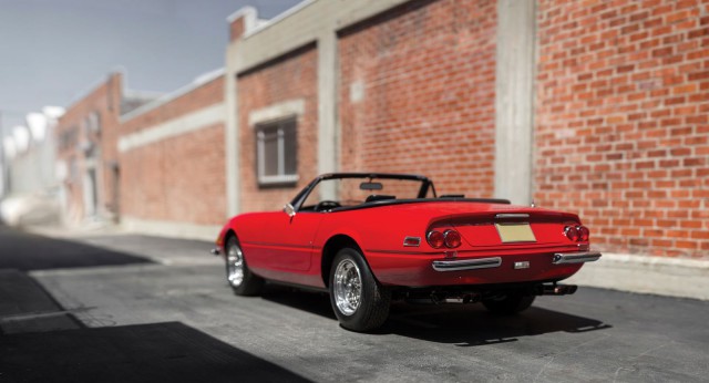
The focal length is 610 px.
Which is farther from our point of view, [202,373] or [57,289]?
[57,289]

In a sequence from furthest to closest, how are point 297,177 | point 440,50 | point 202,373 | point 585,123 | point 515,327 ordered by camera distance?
1. point 297,177
2. point 440,50
3. point 585,123
4. point 515,327
5. point 202,373

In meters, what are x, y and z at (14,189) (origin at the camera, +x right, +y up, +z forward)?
(-32.30, 0.16, 57.81)

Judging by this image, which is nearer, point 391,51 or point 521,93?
point 521,93

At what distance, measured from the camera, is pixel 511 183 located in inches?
327

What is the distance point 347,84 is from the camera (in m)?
11.7

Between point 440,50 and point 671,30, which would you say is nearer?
point 671,30

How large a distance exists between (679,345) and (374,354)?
2.30 metres

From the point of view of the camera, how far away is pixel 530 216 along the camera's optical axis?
4703mm

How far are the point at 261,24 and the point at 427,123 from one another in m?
7.90

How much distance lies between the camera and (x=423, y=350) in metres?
4.37

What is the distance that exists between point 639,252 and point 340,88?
6.66m

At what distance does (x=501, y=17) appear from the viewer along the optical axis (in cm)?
839

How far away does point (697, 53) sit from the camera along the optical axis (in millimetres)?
6352

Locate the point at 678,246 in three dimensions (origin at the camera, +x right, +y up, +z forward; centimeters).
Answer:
(348, -59, 653)

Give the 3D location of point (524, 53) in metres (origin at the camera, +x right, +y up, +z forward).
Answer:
(2.26, 1.83, 8.08)

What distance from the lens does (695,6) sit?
6363 mm

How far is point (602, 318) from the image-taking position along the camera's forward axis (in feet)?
18.3

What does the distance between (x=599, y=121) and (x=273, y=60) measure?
8971 mm

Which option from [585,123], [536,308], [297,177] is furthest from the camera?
[297,177]

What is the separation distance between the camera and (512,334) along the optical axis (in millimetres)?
4852

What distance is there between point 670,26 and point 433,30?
3.79 meters

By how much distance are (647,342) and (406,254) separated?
6.58 feet
